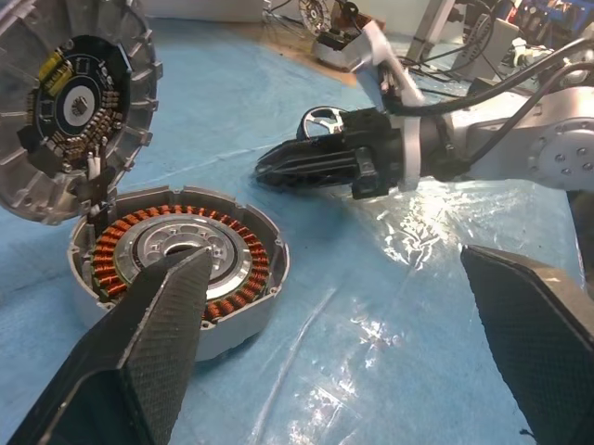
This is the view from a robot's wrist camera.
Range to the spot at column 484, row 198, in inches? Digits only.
15.1
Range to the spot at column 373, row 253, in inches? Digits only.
10.2
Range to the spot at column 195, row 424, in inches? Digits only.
5.5
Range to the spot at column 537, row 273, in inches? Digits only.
2.8
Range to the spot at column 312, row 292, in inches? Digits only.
8.5
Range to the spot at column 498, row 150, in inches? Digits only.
9.2
